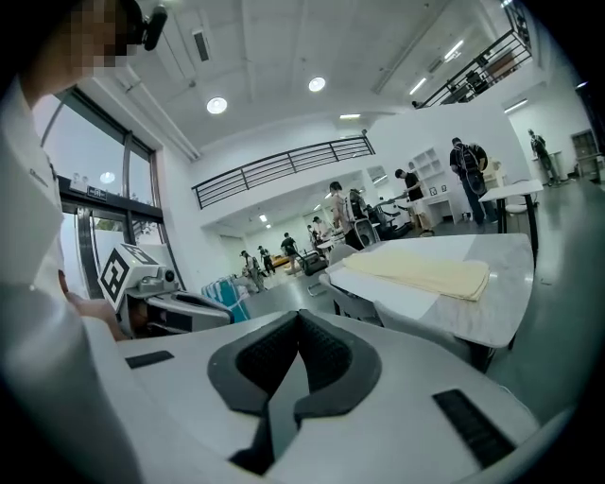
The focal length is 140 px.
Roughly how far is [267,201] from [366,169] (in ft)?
11.556

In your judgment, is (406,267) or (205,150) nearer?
(406,267)

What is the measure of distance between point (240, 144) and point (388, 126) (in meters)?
4.805

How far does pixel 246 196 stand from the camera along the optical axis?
150.91 inches

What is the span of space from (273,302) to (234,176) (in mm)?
3688

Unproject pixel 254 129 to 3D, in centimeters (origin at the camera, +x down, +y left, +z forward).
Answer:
(-369.9, 151.0, 403.1)

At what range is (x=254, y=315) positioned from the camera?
8.642 ft

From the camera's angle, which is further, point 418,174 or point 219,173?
point 219,173

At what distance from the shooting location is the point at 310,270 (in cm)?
243.5

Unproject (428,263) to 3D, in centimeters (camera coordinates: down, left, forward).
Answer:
(11.4, -61.2, 53.8)

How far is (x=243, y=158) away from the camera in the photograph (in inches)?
157.27

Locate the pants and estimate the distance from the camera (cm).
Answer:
[425, 269], 50.5 cm

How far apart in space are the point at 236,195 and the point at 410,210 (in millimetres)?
5041

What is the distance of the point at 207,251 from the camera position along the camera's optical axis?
3581mm

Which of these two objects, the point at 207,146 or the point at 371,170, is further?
the point at 371,170

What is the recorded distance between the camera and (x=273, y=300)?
3.141m

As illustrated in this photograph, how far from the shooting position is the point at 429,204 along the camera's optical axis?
2942 mm

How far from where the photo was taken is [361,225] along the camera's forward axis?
1975mm
